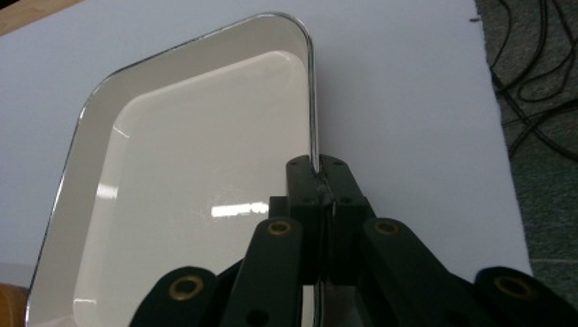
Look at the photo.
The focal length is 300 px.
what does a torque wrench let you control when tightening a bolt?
how much torque is applied
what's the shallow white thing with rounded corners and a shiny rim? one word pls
Tray
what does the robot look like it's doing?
gripping a tray by its rim
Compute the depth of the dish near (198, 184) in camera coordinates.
14.6 cm
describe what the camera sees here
Black gripper jaws are closed on the edge of a white, metal-rimmed tray on a pale surface, with dark cables on the floor at the upper right.
